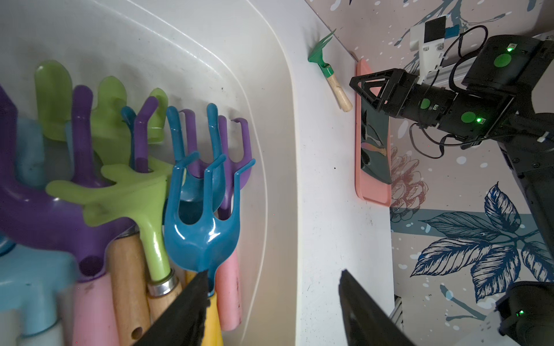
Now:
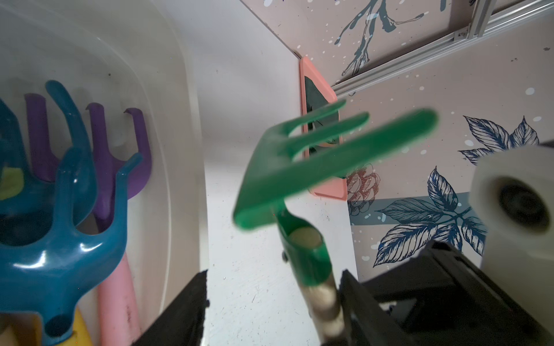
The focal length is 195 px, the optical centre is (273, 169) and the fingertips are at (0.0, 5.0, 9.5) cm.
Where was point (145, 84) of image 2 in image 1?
[249, 98]
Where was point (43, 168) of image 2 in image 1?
[195, 167]
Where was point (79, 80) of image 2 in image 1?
[205, 94]
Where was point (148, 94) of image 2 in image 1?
[250, 106]
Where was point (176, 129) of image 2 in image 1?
[278, 140]
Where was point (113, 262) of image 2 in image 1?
[234, 244]
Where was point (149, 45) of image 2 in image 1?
[260, 67]
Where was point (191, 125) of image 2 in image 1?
[294, 138]
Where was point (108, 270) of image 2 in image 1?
[231, 250]
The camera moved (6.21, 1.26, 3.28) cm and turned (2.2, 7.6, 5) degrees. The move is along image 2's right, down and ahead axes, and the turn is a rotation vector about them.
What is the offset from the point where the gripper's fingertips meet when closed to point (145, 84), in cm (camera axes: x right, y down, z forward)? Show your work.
Same point in image 1: (249, 98)
Lens distortion: small
With the camera's turn undone = (249, 98) rotated by (-2.2, -7.6, -5) degrees = (217, 108)
Parallax in x = 217 − 145 = 72 px
Pixels from centre = 217 − 273 = -56 px
Depth = (focal length × move right − pixels from centre × move ahead) / parallax = (195 × 6.21 − (-56) × 3.28) / 72 = (1210.95 − (-183.68)) / 72 = 1394.63 / 72 = 19.4 cm
Right of the camera ≈ -12.9 cm
Down from the camera ≈ -7.8 cm
From the fingertips = (right, down, depth) − fingertips = (-12.9, -7.8, 19.4) − (0.0, 5.0, 9.5) = (-12.9, -12.8, 9.9) cm
If I closed now, would that point be between the fingertips? no
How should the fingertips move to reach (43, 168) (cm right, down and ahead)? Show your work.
Same point in image 1: (195, 167)
Lens distortion: small
With the camera's turn undone = (195, 167) rotated by (-2.2, -7.6, -5) degrees = (164, 183)
Parallax in x = 164 − 43 = 121 px
Pixels from centre = 164 − 273 = -109 px
Depth = (focal length × move right − pixels from centre × move ahead) / parallax = (195 × 6.21 − (-109) × 3.28) / 121 = (1210.95 − (-357.52)) / 121 = 1568.47 / 121 = 13.0 cm
Right of the camera ≈ -15.5 cm
Down from the camera ≈ 0.0 cm
From the fingertips = (right, down, depth) − fingertips = (-15.5, 0.0, 13.0) − (0.0, 5.0, 9.5) = (-15.5, -5.0, 3.5) cm
If I closed now, would that point be between the fingertips? no
